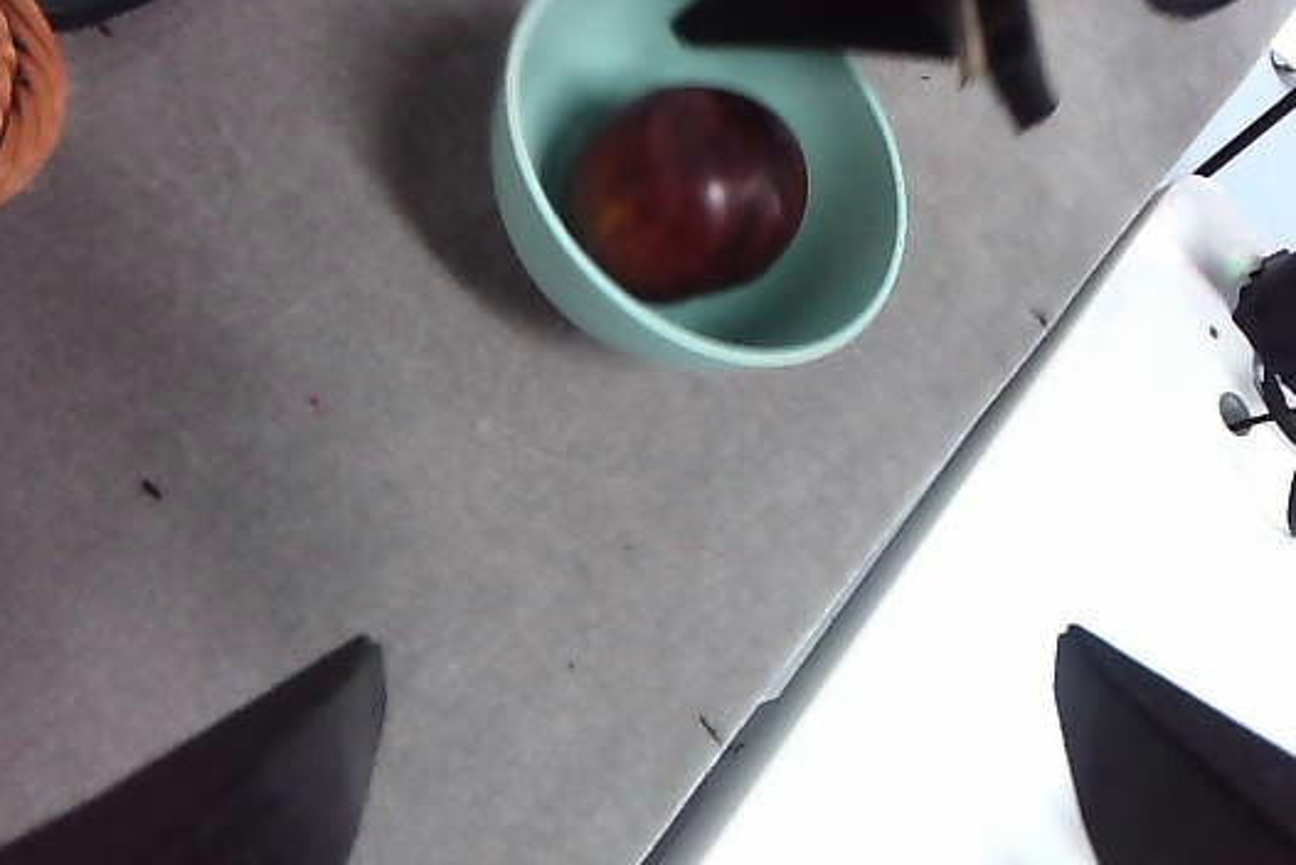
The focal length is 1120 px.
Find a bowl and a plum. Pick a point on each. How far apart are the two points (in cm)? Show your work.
Bowl: pixel (592, 48), depth ≈ 32.2 cm
Plum: pixel (691, 188), depth ≈ 29.3 cm
Offset across the image ≈ 5.4 cm
Depth offset = 32.2 - 29.3 = 2.9 cm
Total distance = sqrt(offset across the image^2 + depth offset^2) = sqrt(5.4^2 + 2.9^2) = 6.1 cm
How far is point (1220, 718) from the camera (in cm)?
9.9
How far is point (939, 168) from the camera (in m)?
0.44
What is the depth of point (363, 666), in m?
0.12
